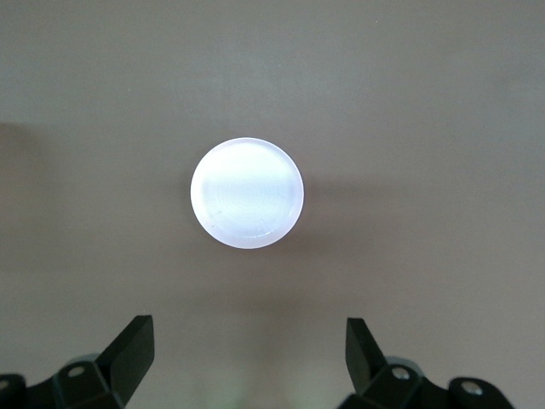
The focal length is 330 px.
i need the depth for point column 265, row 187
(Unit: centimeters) Somewhere near 55.2 cm.
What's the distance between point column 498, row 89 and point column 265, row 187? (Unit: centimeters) About 40.4 cm apart.
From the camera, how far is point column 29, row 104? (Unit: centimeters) Point column 29, row 104 sits about 52.4 cm away.
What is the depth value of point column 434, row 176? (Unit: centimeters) 55.1 cm.
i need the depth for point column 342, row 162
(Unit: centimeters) Around 54.6 cm.
